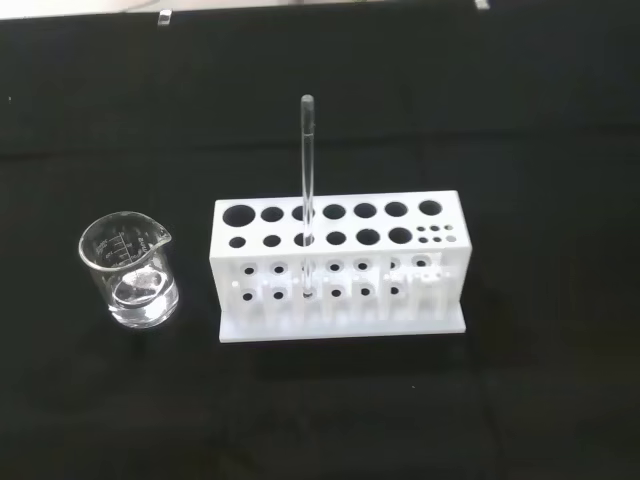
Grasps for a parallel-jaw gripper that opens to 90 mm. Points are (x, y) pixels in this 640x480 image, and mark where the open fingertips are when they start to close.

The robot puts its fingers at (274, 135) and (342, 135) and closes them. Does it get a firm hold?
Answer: Yes

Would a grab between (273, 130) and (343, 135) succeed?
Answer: Yes

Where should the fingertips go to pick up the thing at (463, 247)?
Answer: [[276, 136], [340, 130]]

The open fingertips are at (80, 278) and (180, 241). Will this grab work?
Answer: Yes

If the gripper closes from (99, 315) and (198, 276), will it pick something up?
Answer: No

